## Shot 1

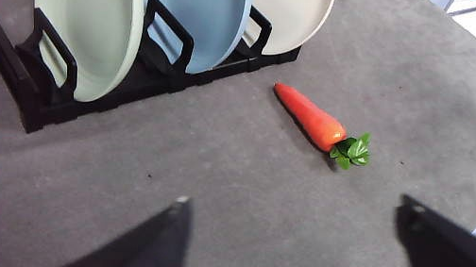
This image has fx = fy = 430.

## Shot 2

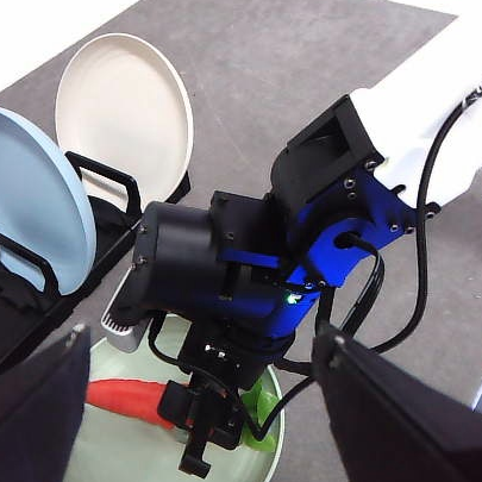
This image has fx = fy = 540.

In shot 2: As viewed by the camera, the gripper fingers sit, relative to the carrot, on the right.
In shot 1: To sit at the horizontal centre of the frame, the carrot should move left.
